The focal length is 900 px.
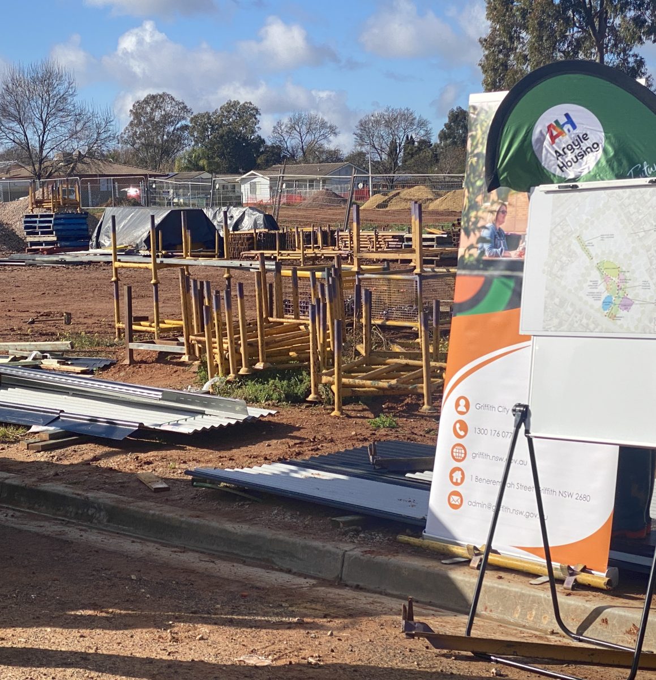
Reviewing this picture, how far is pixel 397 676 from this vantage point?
3.99 metres

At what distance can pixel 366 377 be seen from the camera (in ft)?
33.7

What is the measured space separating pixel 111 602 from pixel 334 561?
55.4 inches

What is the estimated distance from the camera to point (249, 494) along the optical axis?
6.77m

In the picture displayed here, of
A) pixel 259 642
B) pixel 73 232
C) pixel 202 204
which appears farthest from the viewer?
pixel 202 204

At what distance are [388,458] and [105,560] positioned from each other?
241cm

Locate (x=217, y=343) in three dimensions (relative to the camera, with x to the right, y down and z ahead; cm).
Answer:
(-134, 4, 1089)

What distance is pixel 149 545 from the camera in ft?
20.5

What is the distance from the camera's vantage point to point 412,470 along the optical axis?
275 inches

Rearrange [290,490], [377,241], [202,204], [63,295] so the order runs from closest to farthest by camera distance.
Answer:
[290,490] < [63,295] < [377,241] < [202,204]

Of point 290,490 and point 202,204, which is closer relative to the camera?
point 290,490

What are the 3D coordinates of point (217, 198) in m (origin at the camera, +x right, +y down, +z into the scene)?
(-6.02, -7.66, 48.81)

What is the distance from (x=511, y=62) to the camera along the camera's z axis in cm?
4947

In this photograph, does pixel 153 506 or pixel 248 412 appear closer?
pixel 153 506

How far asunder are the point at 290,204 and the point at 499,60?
15.5m

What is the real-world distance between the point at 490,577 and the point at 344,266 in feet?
36.3

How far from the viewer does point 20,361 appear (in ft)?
41.8

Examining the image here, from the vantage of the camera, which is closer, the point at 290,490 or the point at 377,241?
the point at 290,490

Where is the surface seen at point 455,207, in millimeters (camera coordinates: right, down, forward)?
(5287, -5487, 37375)

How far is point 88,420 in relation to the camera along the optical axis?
9016 mm

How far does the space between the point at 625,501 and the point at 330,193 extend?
1619 inches

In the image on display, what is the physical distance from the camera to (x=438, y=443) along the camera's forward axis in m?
5.33

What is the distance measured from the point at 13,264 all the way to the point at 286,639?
30.9m
